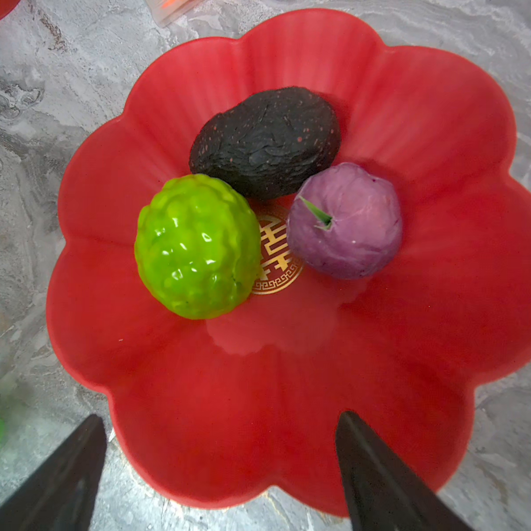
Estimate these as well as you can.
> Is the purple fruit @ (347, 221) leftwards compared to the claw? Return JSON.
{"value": false}
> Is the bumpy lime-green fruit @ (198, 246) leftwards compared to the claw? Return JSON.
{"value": true}
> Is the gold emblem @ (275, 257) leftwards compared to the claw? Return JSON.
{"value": false}
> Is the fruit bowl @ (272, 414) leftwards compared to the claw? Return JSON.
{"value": false}
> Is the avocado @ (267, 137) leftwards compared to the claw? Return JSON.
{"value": false}
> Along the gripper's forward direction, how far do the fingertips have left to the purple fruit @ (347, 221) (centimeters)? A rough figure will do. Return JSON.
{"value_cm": 7}
